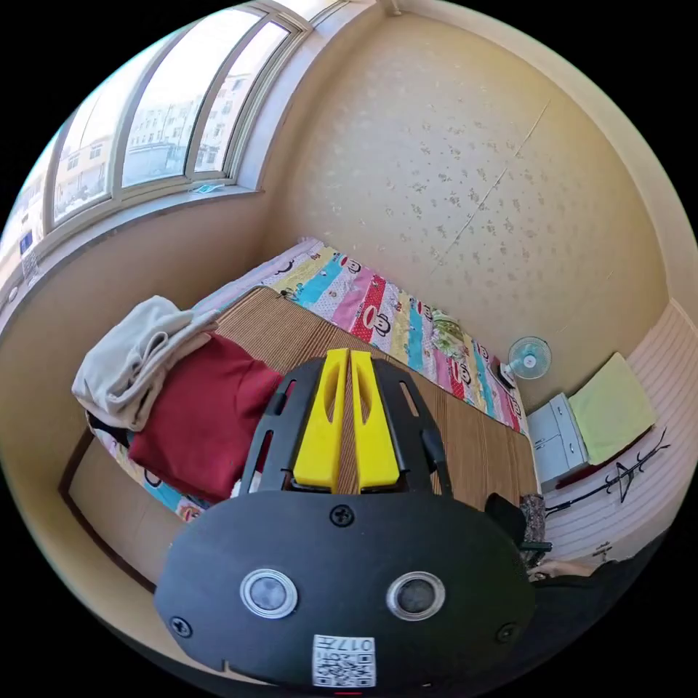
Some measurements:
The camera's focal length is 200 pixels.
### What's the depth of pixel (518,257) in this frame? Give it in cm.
118.9

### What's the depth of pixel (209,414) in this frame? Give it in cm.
31.9

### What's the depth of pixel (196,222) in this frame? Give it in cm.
79.4

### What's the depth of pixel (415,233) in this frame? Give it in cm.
133.7

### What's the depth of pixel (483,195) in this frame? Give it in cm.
100.3

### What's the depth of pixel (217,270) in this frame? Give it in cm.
124.3

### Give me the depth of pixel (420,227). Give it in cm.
129.6

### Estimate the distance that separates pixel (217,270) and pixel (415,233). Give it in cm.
150.7

